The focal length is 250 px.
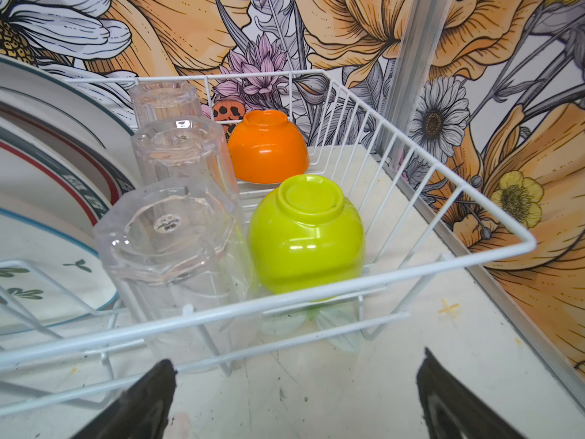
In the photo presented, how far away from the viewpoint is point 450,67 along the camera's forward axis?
1.155ft

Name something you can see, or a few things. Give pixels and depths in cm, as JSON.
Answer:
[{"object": "watermelon plate", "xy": [8, 228], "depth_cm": 12.6}, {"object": "overturned orange bowl", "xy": [267, 148], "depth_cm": 30.0}]

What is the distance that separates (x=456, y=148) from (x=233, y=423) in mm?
400

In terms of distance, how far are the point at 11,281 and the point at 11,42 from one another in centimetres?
32.7

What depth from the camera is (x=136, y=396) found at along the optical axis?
0.072m

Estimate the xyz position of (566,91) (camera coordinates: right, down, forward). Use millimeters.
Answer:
(251, -109, 228)

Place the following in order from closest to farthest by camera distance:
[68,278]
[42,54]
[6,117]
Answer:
[6,117] → [68,278] → [42,54]

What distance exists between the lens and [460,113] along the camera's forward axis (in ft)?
1.117

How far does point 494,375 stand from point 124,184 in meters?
0.308

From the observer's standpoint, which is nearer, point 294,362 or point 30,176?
point 30,176

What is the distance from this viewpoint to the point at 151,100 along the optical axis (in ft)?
0.860

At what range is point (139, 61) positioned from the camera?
0.349 m

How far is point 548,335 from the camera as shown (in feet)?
0.820

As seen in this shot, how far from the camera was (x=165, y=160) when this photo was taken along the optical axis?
181mm

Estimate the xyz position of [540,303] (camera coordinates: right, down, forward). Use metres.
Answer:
(0.267, 0.084, 0.255)

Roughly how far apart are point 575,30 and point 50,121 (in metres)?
0.403

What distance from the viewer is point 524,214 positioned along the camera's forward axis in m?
0.267

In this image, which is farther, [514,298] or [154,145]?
[514,298]
